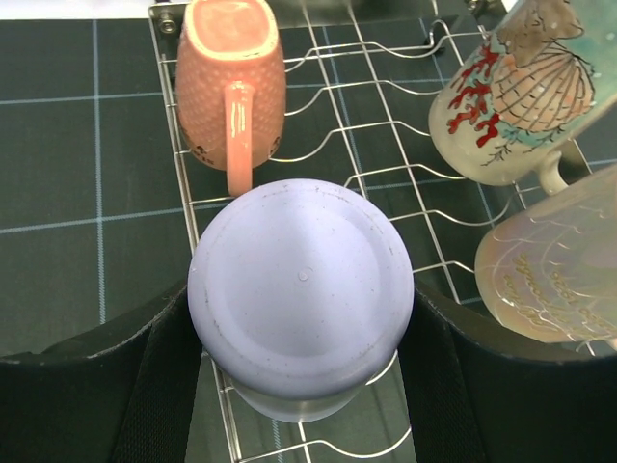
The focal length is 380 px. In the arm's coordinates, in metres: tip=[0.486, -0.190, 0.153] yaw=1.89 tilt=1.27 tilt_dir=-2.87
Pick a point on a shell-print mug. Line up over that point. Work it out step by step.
Shell-print mug: pixel (536, 84)
Where the gripper would land: (300, 280)
Gap right in the image ≈ 0.127 m
Gap up in the image ≈ 0.110 m
Image right, in the arm's axes = (cos(yaw), sin(yaw)) = (cos(1.89), sin(1.89)) = (-0.314, 0.949)
Image up, in the arm's axes = (-sin(yaw), cos(yaw)) = (-0.949, -0.314)
Move = gap right * image right + gap up * image up = 0.127 * (-0.314, 0.949) + 0.110 * (-0.949, -0.314) = (-0.144, 0.086) m
New position = tip + move = (0.486, -0.190) + (-0.144, 0.086) = (0.342, -0.104) m
Length of the move = sqrt((-0.144)^2 + 0.086^2) = 0.168 m
Lined up to begin with (within 0.02 m)? 0.168 >= 0.02, so no
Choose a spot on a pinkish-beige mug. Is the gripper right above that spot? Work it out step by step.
Pinkish-beige mug: pixel (229, 72)
Where the gripper would land: (300, 280)
Gap right in the image ≈ -0.033 m
Gap up in the image ≈ 0.100 m
Image right, in the arm's axes = (cos(yaw), sin(yaw)) = (cos(1.89), sin(1.89)) = (-0.314, 0.949)
Image up, in the arm's axes = (-sin(yaw), cos(yaw)) = (-0.949, -0.314)
Move = gap right * image right + gap up * image up = -0.033 * (-0.314, 0.949) + 0.100 * (-0.949, -0.314) = (-0.085, -0.063) m
New position = tip + move = (0.486, -0.190) + (-0.085, -0.063) = (0.401, -0.253) m
Length of the move = sqrt((-0.085)^2 + (-0.063)^2) = 0.106 m
Lined up (within 0.02 m)? 0.106 >= 0.02, so no
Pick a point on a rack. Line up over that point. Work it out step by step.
Rack: pixel (166, 16)
Where the gripper would land: (300, 280)
Gap right in the image ≈ -0.086 m
Gap up in the image ≈ 0.199 m
Image right, in the arm's axes = (cos(yaw), sin(yaw)) = (cos(1.89), sin(1.89)) = (-0.314, 0.949)
Image up, in the arm's axes = (-sin(yaw), cos(yaw)) = (-0.949, -0.314)
Move = gap right * image right + gap up * image up = -0.086 * (-0.314, 0.949) + 0.199 * (-0.949, -0.314) = (-0.162, -0.144) m
New position = tip + move = (0.486, -0.190) + (-0.162, -0.144) = (0.324, -0.334) m
Length of the move = sqrt((-0.162)^2 + (-0.144)^2) = 0.217 m
Lined up to begin with (within 0.02 m)? 0.217 >= 0.02, so no
